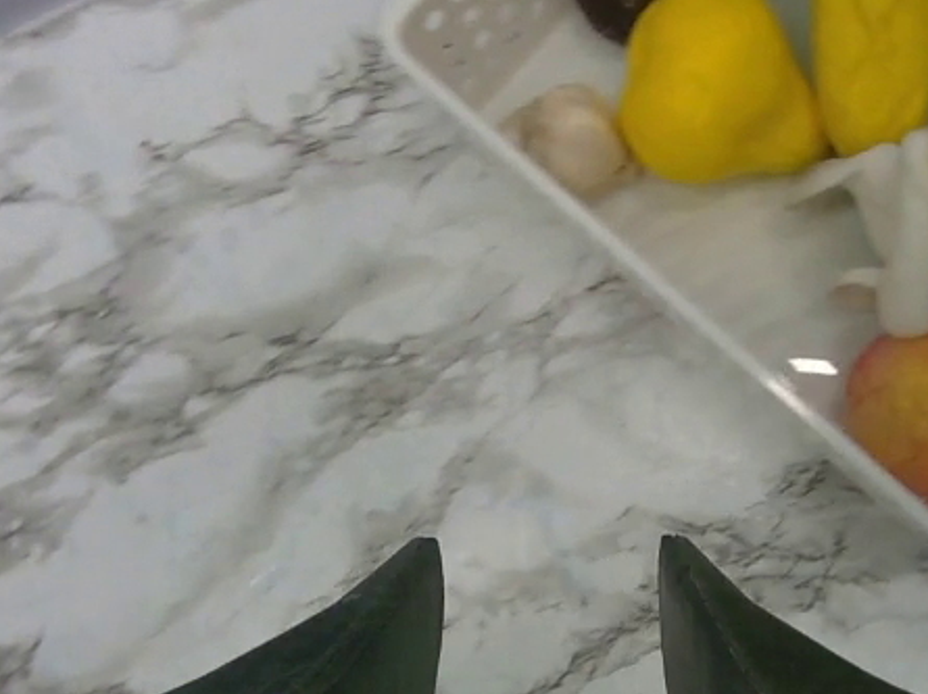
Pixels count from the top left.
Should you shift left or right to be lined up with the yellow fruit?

Going by the photo, right.

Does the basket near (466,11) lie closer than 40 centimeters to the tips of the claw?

yep

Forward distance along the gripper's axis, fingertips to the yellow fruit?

About 21.7 centimeters along the axis.

